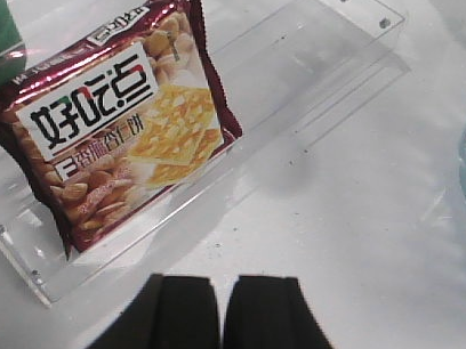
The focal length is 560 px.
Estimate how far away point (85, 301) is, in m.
0.37
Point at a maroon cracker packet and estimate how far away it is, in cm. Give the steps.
Location: (111, 122)
Endpoints: (27, 178), (209, 57)
Size in pixels = sqrt((209 - 27)^2 + (178 - 57)^2) = 219 px
Real size: about 13.4 cm
Depth = focal length * real size / size in pixels = 560 * 13.4 / 219 = 34.3 cm
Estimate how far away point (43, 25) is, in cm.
50.1
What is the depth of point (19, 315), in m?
0.36
